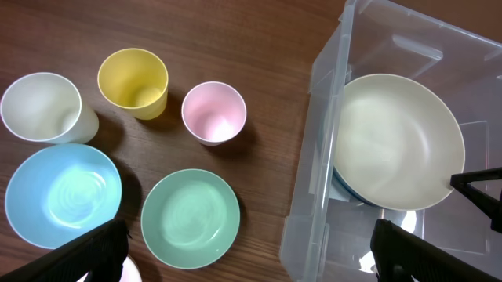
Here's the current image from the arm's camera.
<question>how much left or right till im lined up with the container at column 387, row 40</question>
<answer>right: 20.2 centimetres</answer>
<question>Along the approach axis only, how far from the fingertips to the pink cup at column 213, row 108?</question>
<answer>28.6 centimetres</answer>
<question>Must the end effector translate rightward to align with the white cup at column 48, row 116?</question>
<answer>no</answer>
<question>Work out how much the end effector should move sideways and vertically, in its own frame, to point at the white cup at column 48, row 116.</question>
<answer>left: 25.8 centimetres; down: 4.0 centimetres</answer>
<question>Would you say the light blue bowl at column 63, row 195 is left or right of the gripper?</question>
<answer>left</answer>
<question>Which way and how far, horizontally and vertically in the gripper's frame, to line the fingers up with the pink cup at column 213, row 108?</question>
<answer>left: 5.6 centimetres; down: 4.9 centimetres</answer>
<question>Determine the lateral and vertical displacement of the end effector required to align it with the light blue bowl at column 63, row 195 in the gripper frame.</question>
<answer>left: 24.3 centimetres; down: 13.4 centimetres</answer>
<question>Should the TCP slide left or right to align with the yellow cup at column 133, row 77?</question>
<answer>left</answer>
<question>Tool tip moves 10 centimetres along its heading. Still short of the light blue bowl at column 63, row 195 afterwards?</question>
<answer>yes</answer>
